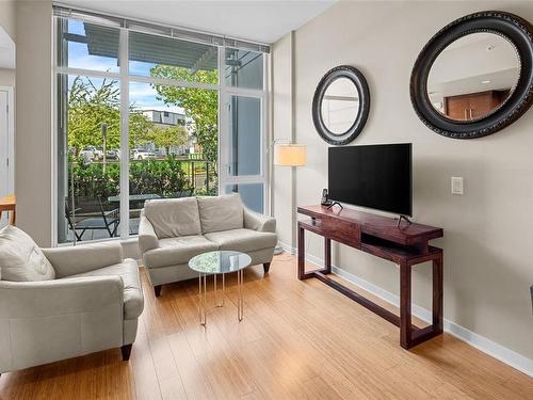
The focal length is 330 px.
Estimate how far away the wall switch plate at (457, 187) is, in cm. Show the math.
Edge pixels: (457, 176), (457, 195)
Physical size ≈ 13.7 cm
Size in pixels = 195 − 176 = 19 px
Depth = focal length × physical size / size in pixels = 330 × 13.7 / 19 = 237.9 cm
